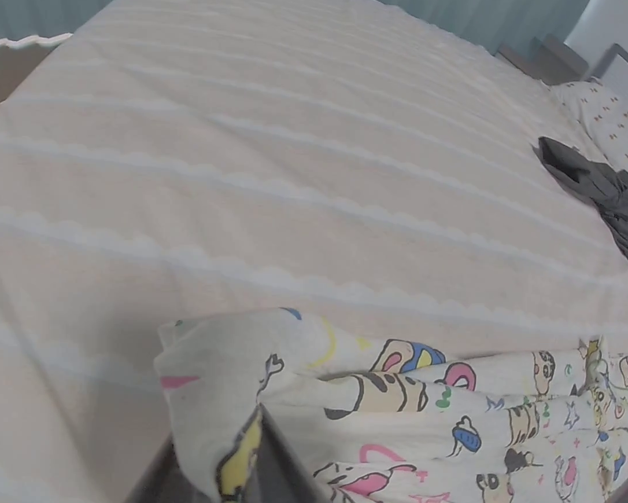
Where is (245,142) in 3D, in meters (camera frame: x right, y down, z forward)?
(-0.057, -0.096, 0.251)

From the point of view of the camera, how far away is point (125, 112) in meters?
0.224

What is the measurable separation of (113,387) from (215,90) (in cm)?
29.3

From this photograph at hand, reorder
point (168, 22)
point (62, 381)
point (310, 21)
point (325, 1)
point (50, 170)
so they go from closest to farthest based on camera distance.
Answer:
point (62, 381)
point (50, 170)
point (168, 22)
point (310, 21)
point (325, 1)

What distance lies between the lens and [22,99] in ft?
0.627

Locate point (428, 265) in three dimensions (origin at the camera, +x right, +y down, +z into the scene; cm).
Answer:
(9.5, 1.2, 25.2)

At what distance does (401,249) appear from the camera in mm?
248

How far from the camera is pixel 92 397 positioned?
11.3cm

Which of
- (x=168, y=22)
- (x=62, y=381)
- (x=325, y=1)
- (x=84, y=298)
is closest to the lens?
(x=62, y=381)

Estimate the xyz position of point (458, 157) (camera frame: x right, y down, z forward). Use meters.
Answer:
(0.190, -0.117, 0.378)

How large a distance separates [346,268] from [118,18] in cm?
51.6

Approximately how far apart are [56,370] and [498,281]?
0.351m

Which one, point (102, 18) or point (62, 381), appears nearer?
point (62, 381)

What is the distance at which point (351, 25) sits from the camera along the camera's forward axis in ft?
1.902

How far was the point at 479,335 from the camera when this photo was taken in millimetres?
234

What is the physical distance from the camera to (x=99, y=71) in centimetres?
24.6

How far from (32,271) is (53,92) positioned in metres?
0.221

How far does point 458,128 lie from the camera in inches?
17.12

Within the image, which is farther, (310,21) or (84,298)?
(310,21)

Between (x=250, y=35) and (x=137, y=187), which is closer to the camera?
(x=137, y=187)

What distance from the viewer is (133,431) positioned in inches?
4.52

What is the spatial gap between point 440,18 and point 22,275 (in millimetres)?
1760

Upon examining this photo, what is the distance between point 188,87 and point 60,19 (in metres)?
1.501
